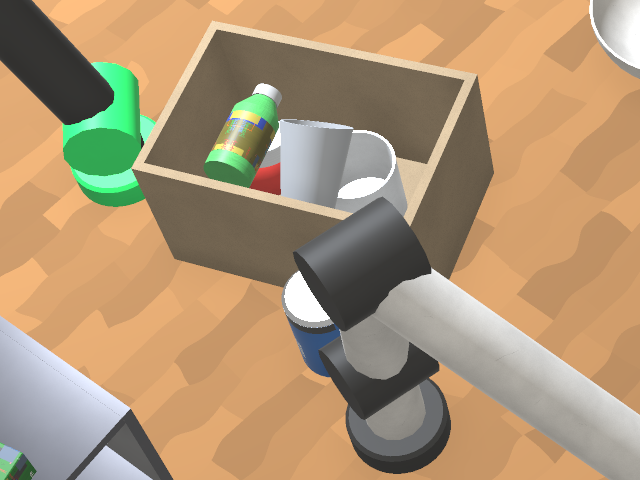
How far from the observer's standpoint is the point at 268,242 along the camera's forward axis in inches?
66.14

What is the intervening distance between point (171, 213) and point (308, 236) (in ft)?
0.538

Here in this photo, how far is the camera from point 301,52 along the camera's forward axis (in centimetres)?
171.9

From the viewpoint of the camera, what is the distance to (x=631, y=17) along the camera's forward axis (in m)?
1.852

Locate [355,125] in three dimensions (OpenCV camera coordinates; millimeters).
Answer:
(39, -125, 1796)

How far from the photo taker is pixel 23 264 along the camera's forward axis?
1.836 metres

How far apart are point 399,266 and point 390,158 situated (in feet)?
1.497

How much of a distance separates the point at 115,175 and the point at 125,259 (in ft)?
0.318

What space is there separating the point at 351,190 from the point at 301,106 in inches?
4.24

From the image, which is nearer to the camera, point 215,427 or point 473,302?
point 473,302

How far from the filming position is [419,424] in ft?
5.215

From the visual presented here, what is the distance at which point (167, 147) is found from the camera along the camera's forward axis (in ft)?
5.590

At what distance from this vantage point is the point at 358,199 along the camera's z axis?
1.692m

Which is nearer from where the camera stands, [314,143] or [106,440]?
[106,440]

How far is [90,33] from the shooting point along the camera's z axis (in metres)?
2.012

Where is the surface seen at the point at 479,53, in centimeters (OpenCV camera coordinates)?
(18.2, -21.3, 188.1)

